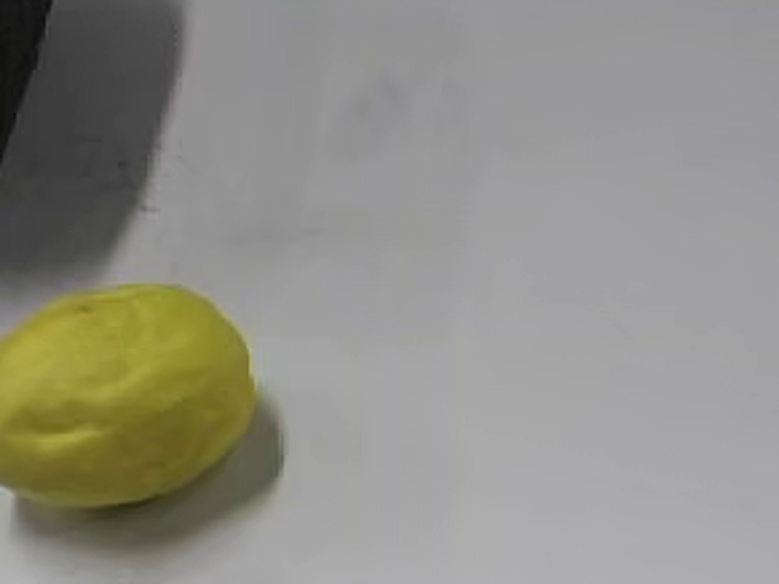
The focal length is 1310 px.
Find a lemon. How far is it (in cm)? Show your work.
Pixel: (111, 392)
Edges: (84, 290), (127, 506)
Apparent span = √((127 - 84)² + (506 - 290)²) = 220 px
True span ≈ 6.3 cm
Depth = focal length · true span / apparent span = 1310 · 6.3 / 220 = 37.5 cm
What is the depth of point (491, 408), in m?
0.434
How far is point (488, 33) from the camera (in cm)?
55.9
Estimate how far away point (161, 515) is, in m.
0.402
